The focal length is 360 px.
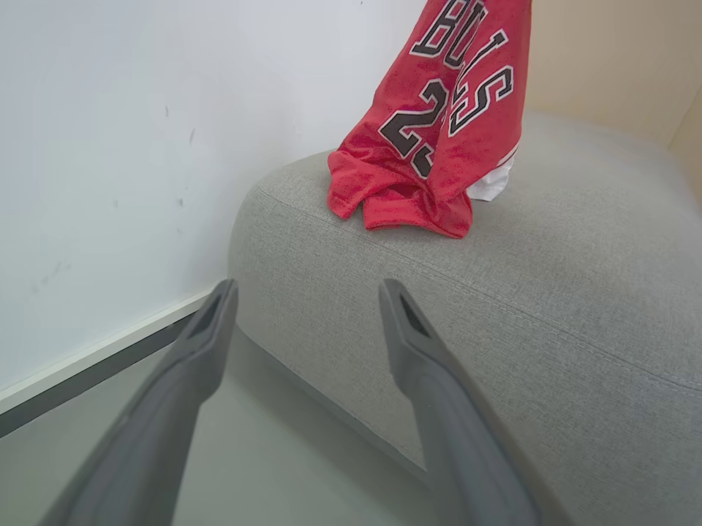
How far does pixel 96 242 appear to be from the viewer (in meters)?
0.42

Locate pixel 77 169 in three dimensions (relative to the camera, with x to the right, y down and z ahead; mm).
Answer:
(-323, -113, 372)

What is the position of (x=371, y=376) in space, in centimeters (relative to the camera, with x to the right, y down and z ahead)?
(1.9, 11.6, 35.6)

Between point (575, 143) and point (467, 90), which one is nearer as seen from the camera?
point (467, 90)

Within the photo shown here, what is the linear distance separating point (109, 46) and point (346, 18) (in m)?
0.46

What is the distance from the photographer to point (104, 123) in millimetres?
382

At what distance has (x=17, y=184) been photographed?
12.81 inches

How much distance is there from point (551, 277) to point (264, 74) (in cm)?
50.8

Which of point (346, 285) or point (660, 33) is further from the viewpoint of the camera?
point (660, 33)

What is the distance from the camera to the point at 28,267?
360 mm

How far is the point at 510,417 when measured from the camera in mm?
292

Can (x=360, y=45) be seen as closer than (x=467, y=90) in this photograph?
No

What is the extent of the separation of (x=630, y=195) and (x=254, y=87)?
545 millimetres

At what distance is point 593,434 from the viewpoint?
271 millimetres

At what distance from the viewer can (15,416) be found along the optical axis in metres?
0.39

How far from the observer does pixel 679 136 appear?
2.901 ft

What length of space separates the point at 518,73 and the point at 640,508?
35.1 centimetres

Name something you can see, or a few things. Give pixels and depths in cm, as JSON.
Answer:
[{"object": "grey seat", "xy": [531, 292], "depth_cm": 30.2}, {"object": "white wall", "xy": [20, 147], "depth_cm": 31.7}, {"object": "beige panel", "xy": [641, 58], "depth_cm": 88.1}]
